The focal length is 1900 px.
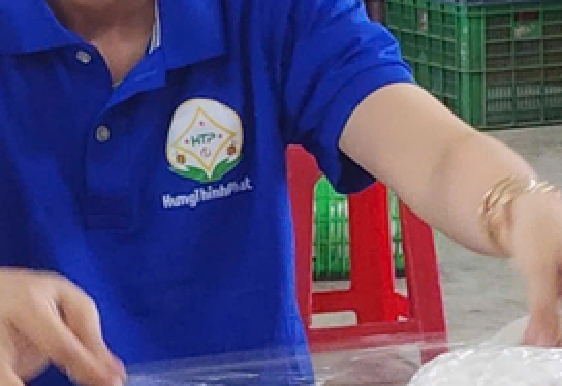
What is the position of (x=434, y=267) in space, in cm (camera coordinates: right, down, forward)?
(25, 12, 311)

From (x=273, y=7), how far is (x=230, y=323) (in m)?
0.33

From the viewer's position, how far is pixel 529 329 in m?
1.36

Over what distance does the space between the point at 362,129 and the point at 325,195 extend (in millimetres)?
3535

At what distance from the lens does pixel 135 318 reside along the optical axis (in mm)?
1893

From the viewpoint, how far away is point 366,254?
3.78m

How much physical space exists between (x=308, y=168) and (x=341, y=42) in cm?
141

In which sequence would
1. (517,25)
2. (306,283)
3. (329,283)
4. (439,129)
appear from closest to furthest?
(439,129), (306,283), (329,283), (517,25)

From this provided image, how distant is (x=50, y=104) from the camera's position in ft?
6.16

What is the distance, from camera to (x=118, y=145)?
187 centimetres

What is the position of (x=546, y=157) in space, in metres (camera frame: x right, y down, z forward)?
(0.96, -0.13, 6.84)

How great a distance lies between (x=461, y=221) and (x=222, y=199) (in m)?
0.32

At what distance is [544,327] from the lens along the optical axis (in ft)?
4.41

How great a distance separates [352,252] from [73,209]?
6.43ft

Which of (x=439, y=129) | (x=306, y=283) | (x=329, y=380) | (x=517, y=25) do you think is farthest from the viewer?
(x=517, y=25)

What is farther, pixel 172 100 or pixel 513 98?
pixel 513 98

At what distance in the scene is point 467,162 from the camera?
172 cm

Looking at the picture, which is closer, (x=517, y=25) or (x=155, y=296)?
(x=155, y=296)

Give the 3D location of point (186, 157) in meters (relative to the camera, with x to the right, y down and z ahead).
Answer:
(-0.09, -0.04, 1.90)

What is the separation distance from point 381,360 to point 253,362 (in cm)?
10

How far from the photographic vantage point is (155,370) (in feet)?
4.66

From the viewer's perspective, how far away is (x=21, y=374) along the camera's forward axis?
126 centimetres

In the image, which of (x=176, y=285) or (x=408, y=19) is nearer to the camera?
(x=176, y=285)
